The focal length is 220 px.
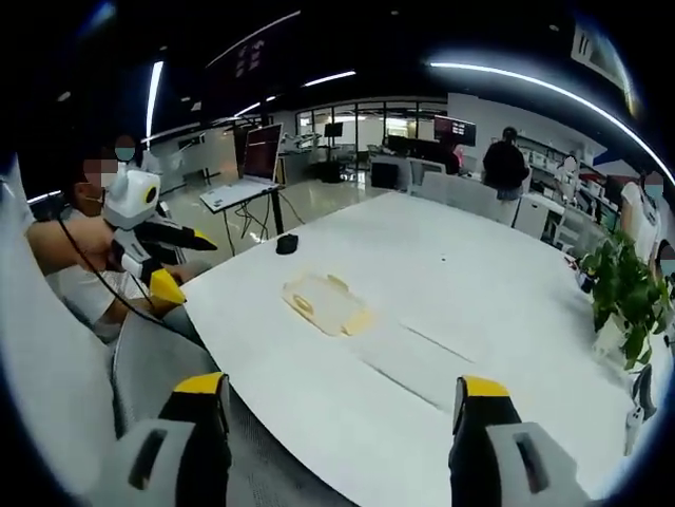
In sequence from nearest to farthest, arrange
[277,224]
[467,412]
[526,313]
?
[467,412]
[526,313]
[277,224]

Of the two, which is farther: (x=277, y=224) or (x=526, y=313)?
(x=277, y=224)

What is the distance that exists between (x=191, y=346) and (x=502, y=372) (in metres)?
0.560

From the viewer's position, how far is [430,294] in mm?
474

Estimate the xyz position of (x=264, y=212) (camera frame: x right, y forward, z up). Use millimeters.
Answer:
(-1075, 3058, 816)

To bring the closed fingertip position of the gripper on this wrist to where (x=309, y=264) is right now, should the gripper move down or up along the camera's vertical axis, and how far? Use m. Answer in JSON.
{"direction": "up", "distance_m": 0.066}

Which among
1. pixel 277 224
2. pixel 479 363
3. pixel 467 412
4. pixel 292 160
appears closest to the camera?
pixel 467 412

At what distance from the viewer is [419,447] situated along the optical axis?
21.0cm

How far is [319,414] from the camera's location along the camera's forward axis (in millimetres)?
263

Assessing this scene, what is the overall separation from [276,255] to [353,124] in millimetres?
5583

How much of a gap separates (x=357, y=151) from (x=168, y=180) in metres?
4.665

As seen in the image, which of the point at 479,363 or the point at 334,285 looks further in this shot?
the point at 334,285

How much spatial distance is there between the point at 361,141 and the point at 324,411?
5924 millimetres

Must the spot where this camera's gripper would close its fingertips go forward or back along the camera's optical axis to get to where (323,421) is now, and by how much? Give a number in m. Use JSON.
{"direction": "forward", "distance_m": 0.125}

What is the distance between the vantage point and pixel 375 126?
15.345ft

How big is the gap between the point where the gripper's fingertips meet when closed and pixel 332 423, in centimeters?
19.9

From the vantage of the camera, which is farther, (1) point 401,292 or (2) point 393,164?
(2) point 393,164

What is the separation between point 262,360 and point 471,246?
714 millimetres

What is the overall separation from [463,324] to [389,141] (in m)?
4.815

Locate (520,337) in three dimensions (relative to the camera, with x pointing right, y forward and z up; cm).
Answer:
(38.8, 33.9, -14.6)

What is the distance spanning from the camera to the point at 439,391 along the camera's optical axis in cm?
28.0

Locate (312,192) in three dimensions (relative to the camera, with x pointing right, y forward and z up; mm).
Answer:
(-462, 3902, 1392)

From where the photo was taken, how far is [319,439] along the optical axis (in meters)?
0.230

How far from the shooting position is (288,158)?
4225 mm

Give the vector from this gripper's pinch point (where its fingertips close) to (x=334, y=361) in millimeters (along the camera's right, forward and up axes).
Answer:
(-16, 212, -95)

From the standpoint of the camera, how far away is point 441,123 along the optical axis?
2.209m

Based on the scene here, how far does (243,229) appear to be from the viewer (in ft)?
8.744
